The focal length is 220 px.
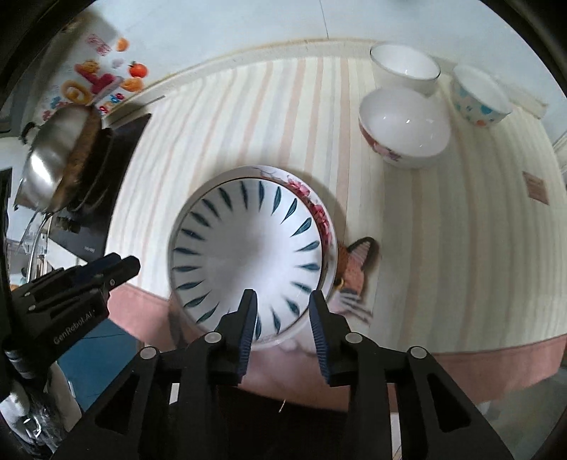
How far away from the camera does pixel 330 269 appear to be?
19.5 centimetres

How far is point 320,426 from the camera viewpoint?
19.5 centimetres

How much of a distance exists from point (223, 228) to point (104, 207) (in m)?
0.36

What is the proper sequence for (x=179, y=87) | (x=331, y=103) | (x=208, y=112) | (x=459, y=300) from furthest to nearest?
(x=179, y=87) → (x=208, y=112) → (x=331, y=103) → (x=459, y=300)

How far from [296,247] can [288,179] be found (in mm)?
72

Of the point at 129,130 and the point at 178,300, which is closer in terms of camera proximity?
the point at 178,300

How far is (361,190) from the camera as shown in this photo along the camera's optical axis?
239 mm

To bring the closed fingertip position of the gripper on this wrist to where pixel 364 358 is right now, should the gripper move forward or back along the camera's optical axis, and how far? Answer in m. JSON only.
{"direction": "back", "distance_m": 0.064}

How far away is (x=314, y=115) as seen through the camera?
0.901 feet

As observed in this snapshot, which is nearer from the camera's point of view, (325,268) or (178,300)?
(325,268)

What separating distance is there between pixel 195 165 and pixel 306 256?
0.23 metres

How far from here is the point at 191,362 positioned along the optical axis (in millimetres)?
63

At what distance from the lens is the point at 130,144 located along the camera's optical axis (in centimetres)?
39.6

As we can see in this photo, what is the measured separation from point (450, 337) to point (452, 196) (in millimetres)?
169

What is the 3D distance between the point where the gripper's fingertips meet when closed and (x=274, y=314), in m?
0.09

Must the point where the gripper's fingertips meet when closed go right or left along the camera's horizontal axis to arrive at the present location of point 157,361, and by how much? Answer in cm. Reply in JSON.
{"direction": "left", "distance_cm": 4.7}

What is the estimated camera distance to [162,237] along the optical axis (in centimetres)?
30.5

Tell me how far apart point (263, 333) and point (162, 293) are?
0.18 metres

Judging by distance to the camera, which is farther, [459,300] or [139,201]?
[139,201]

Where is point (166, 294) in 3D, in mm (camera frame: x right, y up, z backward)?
(-170, -79, -284)

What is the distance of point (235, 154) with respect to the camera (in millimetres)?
296

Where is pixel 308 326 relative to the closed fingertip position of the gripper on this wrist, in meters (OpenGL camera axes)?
(0.028, -0.057, -0.098)

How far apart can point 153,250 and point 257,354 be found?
0.728 ft

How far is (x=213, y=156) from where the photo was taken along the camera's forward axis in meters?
0.31

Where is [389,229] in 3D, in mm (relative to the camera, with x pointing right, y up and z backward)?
(119, 12, -223)

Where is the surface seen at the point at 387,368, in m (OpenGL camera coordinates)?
(0.039, -0.047, -0.064)

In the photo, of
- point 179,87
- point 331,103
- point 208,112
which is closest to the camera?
point 331,103
